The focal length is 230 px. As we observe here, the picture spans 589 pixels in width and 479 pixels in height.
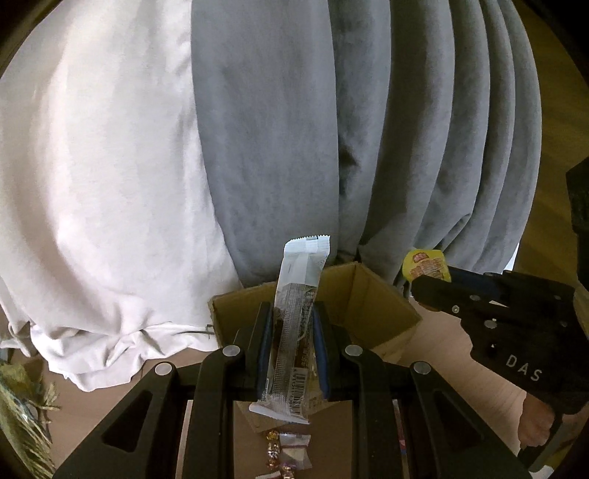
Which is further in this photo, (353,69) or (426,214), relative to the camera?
(426,214)

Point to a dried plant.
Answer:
(22, 404)

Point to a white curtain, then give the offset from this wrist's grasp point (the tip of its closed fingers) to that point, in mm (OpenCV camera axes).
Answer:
[102, 184], offset (-176, -95, 18)

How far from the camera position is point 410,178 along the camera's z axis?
0.831 ft

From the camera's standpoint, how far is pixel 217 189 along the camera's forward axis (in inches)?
10.78

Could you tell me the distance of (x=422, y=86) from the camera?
192mm

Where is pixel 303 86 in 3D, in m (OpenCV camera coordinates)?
(0.011, -0.162, 0.184)

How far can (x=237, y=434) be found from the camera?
0.762 feet

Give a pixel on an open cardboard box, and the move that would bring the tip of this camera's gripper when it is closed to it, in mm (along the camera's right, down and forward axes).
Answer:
(383,294), offset (129, 29, 174)

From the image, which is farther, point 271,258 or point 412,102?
point 271,258

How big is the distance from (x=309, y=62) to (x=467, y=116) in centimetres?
28.3

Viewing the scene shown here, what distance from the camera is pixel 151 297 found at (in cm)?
25.0

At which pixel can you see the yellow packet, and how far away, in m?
[427, 263], 0.134 m

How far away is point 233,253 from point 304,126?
0.203 m

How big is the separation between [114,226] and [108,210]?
19 millimetres

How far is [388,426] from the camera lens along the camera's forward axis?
43mm

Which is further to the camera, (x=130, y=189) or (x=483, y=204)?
(x=483, y=204)

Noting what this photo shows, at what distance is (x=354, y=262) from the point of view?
0.344m

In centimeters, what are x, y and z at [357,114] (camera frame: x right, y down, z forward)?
(7.4, -15.5, 22.0)

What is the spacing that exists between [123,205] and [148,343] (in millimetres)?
288

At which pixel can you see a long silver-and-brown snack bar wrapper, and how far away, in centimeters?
[298,294], 11.4 centimeters

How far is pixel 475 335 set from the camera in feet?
0.245
